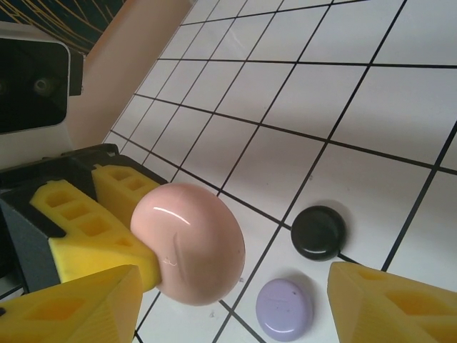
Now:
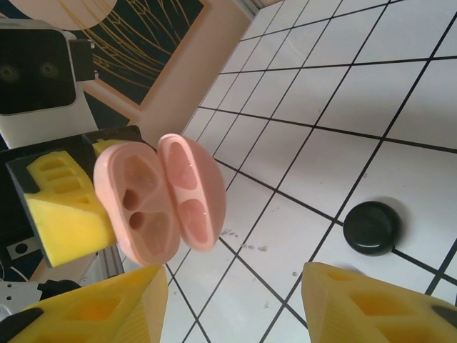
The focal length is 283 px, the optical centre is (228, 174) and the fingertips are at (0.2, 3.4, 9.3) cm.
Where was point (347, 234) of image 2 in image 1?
[295, 239]
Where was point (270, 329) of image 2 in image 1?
[216, 339]
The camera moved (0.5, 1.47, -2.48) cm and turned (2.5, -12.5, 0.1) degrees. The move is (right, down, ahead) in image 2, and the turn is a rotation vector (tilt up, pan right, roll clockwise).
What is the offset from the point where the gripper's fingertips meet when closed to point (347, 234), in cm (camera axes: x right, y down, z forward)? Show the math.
Match in image 1: (295, 239)
Lens distortion: small
Corrected for the turn = (295, 239) rotated by (-2.5, 12.5, -0.1) degrees = (366, 258)
Shift in y = 258 - 234 = 24 px
Pixels from centre = 258 - 174 = 84 px
Depth = (focal length * move down - pixels from centre * move ahead) / shift = (283 * 1.47 - 84 * (-2.48)) / 24 = (416.01 - (-208.32)) / 24 = 624.33 / 24 = 26.0 cm
Right of the camera = (x - centre x) * depth / focal length = (347 - 228) * 26.0 / 283 = 10.9 cm
Down from the camera = (y - centre y) * depth / focal length = (234 - 174) * 26.0 / 283 = 5.5 cm
Offset = (right, down, depth) - fingertips = (10.9, 5.5, 26.0) - (0.2, 3.4, 9.3) = (10.7, 2.1, 16.7) cm
If I closed now, would that point be between the fingertips? no
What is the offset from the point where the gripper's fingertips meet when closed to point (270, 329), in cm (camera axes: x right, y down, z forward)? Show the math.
Match in image 1: (216, 339)
Lens distortion: small
Corrected for the turn = (216, 339) rotated by (-2.5, 12.5, -0.1) degrees = (279, 359)
Shift in y = 359 - 329 = 30 px
Pixels from centre = 359 - 174 = 185 px
Depth = (focal length * move down - pixels from centre * move ahead) / shift = (283 * 1.47 - 185 * (-2.48)) / 30 = (416.01 - (-458.8)) / 30 = 874.81 / 30 = 29.2 cm
Right of the camera = (x - centre x) * depth / focal length = (270 - 228) * 29.2 / 283 = 4.3 cm
Down from the camera = (y - centre y) * depth / focal length = (329 - 174) * 29.2 / 283 = 16.0 cm
Offset = (right, down, depth) - fingertips = (4.3, 16.0, 29.2) - (0.2, 3.4, 9.3) = (4.1, 12.6, 19.9) cm
If I closed now, would that point be between the fingertips? no
